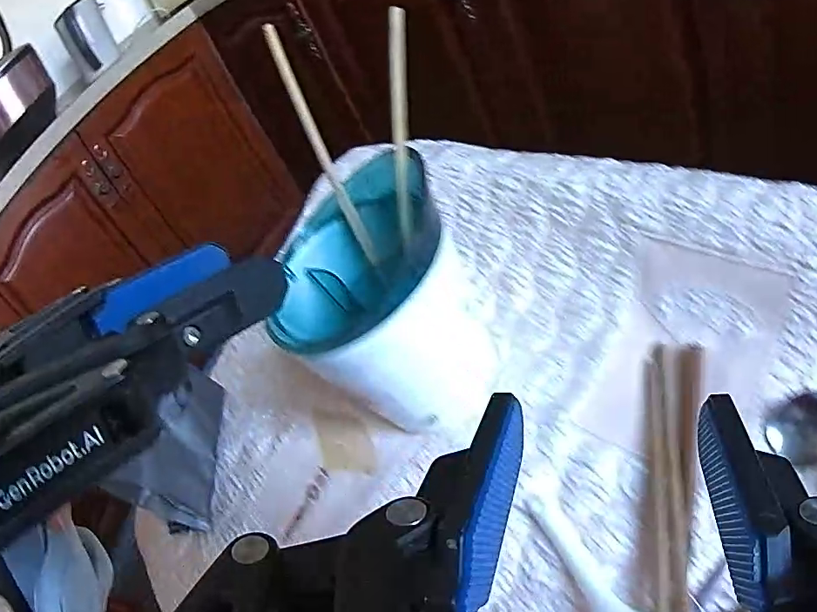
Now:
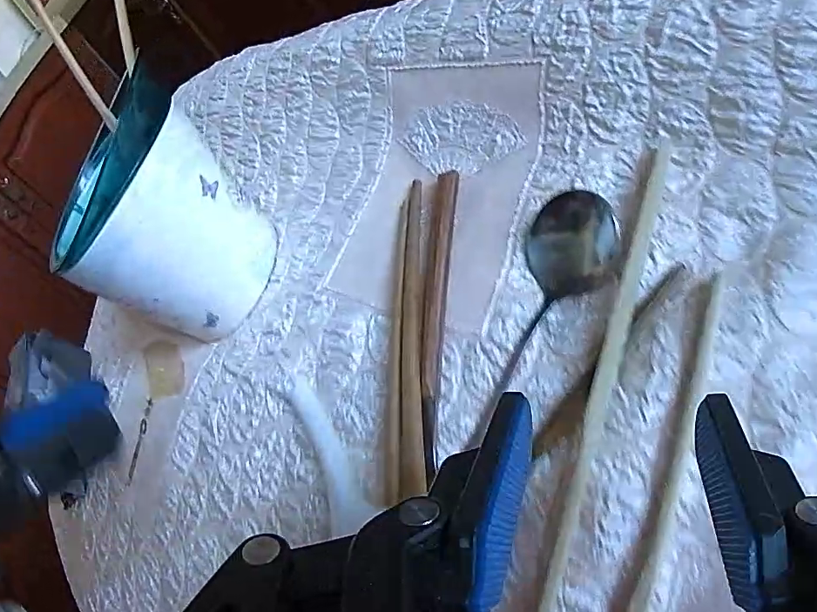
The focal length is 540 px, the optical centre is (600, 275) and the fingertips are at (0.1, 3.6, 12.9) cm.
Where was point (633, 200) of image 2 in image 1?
out of view
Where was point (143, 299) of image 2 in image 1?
[374, 393]
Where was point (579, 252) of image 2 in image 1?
out of view
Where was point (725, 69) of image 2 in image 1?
out of view
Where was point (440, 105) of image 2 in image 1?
[690, 283]
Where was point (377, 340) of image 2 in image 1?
[630, 480]
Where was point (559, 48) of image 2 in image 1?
[807, 266]
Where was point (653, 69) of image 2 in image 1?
out of view
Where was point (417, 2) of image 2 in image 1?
[671, 175]
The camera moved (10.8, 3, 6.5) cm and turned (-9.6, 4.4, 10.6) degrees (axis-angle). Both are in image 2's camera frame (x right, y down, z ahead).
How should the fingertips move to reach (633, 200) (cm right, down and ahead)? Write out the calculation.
Match in image 1: out of view, so can't triangulate
Estimated depth ~ 21.8 cm
Right of the camera = (x - centre x) * depth / focal length = (633 - 600) * 21.8 / 540 = 1.3 cm
Down from the camera = (y - centre y) * depth / focal length = (200 - 275) * 21.8 / 540 = -3.0 cm
From the fingertips = (right, down, depth) - fingertips = (1.3, -3.0, 21.8) - (0.1, 3.6, 12.9) = (1.2, -6.6, 8.9) cm
If I closed now, would that point be between the fingertips? no
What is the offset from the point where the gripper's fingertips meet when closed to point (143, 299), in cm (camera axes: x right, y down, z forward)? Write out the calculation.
Match in image 1: (374, 393)
Lens distortion: too large to triangulate
Estimated depth ~ 20.9 cm
Right of the camera ~ -24.3 cm
Down from the camera ~ 1.3 cm
From the fingertips = (right, down, depth) - fingertips = (-24.3, 1.3, 20.9) - (0.1, 3.6, 12.9) = (-24.4, -2.3, 8.0) cm
If I closed now, would that point be between the fingertips? no
